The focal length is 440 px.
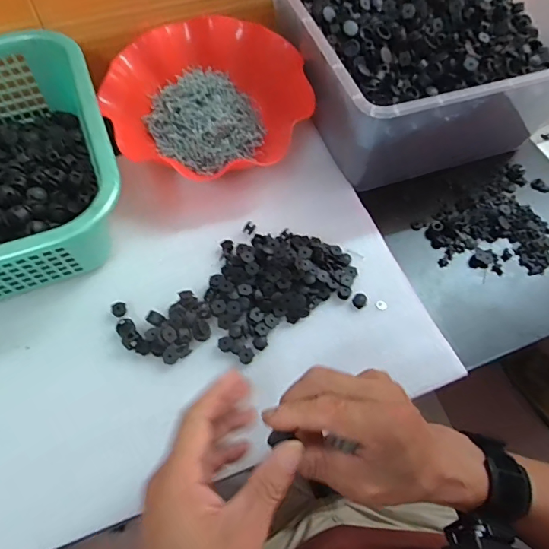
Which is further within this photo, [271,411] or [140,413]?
[140,413]

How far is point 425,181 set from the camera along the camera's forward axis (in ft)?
1.73

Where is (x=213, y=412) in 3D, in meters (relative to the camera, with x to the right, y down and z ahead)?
(-0.038, 0.086, 0.277)

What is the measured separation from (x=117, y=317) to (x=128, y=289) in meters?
0.03

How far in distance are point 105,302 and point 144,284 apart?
0.132 feet

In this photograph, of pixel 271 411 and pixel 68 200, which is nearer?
pixel 271 411

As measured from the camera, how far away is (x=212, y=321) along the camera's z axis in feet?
1.38

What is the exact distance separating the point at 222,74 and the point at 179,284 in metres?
0.28

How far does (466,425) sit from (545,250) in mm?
912

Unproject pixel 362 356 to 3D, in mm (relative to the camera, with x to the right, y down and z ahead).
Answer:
(83, 77, 421)

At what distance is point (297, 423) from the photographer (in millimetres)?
275

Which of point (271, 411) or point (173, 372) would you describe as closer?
point (271, 411)

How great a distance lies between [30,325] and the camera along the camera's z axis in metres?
0.42

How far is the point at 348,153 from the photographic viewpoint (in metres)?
0.50

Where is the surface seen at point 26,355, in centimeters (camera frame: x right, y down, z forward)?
(-22.5, 7.4, 40.3)

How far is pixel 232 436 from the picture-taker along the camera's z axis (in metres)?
0.33

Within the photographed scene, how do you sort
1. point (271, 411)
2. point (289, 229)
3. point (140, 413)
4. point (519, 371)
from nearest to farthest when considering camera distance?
1. point (271, 411)
2. point (140, 413)
3. point (289, 229)
4. point (519, 371)

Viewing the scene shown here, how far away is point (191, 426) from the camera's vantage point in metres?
0.27

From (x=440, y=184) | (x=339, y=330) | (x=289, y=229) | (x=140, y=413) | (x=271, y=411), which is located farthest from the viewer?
(x=440, y=184)

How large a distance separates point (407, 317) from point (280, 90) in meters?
0.30

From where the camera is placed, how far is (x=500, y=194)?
20.83 inches

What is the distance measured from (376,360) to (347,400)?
151mm

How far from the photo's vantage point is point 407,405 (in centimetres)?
28.3
